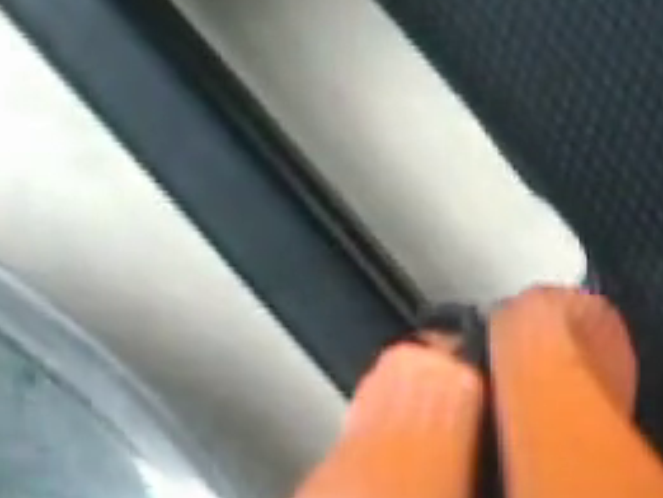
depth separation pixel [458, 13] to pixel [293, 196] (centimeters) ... 3
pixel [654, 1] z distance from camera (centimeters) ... 14
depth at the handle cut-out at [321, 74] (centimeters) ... 20
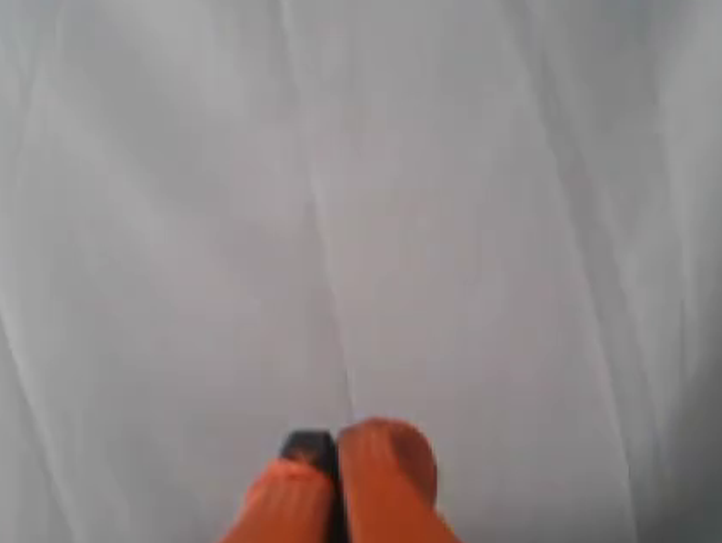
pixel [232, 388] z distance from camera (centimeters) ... 65
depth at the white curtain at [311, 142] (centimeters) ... 59
